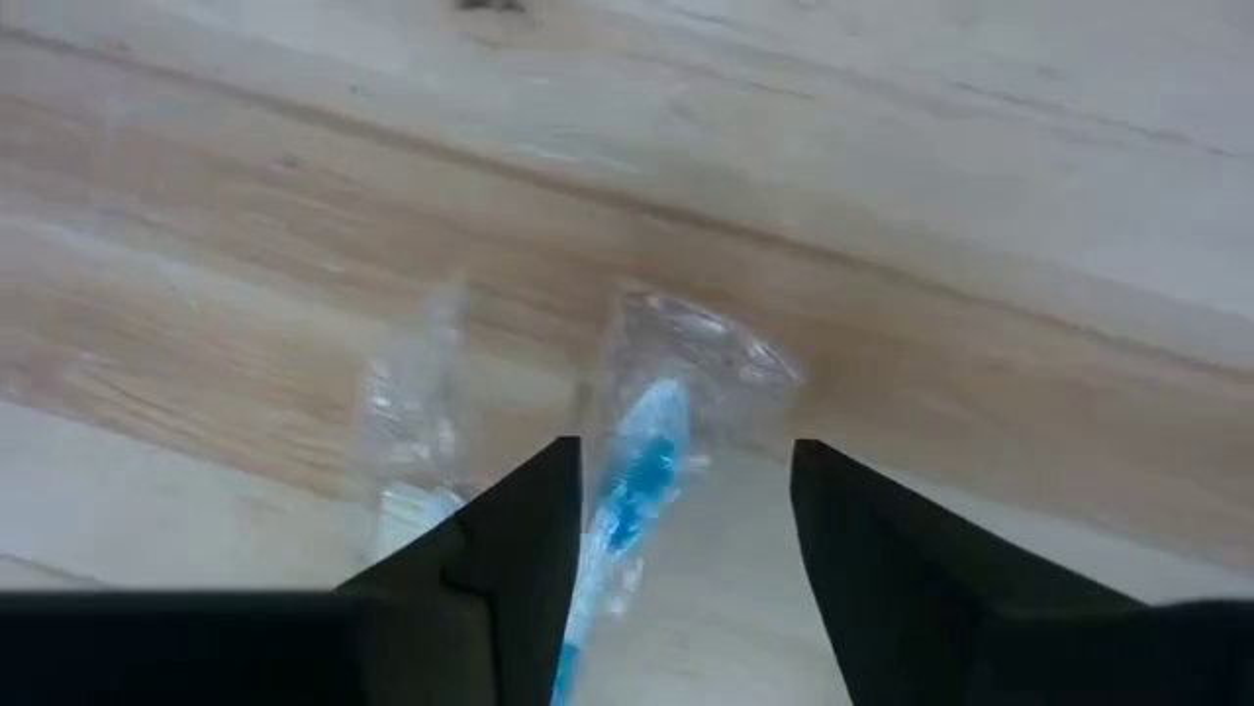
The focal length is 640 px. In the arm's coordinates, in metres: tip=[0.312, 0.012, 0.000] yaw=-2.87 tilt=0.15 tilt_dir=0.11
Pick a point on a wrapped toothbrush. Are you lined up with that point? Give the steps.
Wrapped toothbrush: pixel (641, 455)
Spot straight below the gripper: (693, 425)
Offset right in the image ≈ -0.010 m
Offset up in the image ≈ -0.007 m
Image right, in the arm's axes = (cos(yaw), sin(yaw)) = (cos(-2.87), sin(-2.87)) = (-0.963, -0.268)
Image up, in the arm's axes = (-sin(yaw), cos(yaw)) = (0.268, -0.963)
Move = offset right * image right + offset up * image up = -0.010 * (-0.963, -0.268) + (-0.007) * (0.268, -0.963) = (0.008, 0.009) m
New position = tip + move = (0.312, 0.012) + (0.008, 0.009) = (0.320, 0.021) m
Length of the move = sqrt(0.008^2 + 0.009^2) = 0.012 m
Lined up (within 0.02 m)? 0.012 < 0.02, so yes
